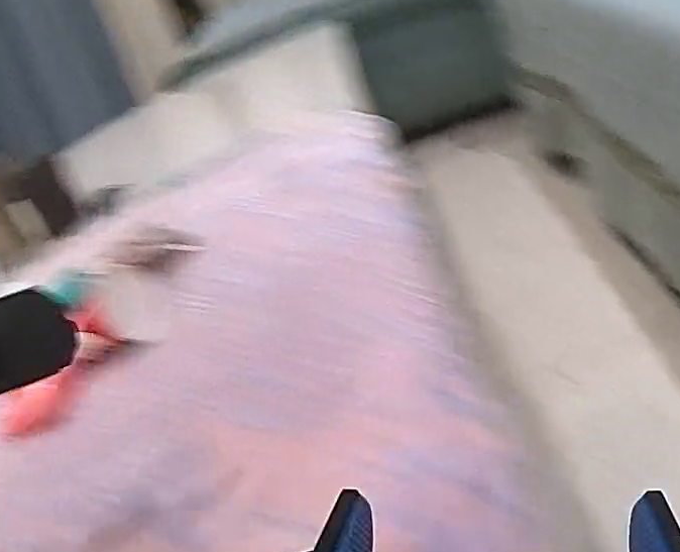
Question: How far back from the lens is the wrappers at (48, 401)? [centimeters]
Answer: Approx. 38.0 centimeters

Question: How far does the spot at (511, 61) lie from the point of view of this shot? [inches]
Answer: Approx. 46.9 inches

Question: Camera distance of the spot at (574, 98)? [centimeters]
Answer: Approx. 88.6 centimeters

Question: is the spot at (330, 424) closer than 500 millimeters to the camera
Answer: Yes

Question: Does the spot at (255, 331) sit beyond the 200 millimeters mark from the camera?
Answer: Yes

